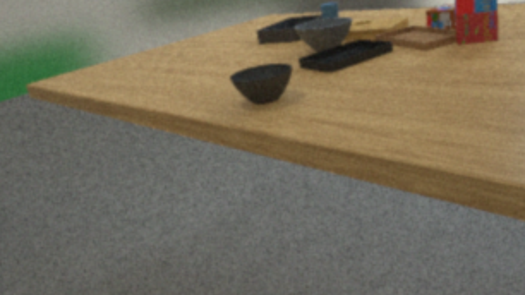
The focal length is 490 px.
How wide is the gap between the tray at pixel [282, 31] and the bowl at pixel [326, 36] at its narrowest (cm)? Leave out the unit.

8.6

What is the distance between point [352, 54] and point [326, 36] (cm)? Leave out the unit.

5.9

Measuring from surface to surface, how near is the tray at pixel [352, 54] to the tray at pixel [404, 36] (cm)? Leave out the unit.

2.3

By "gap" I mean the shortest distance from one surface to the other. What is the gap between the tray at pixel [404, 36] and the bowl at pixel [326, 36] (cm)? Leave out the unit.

4.4

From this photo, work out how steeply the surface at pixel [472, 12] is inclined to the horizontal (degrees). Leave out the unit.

90

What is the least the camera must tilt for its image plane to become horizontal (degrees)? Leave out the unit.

68

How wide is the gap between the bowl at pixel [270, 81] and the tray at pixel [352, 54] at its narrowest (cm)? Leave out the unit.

8.7

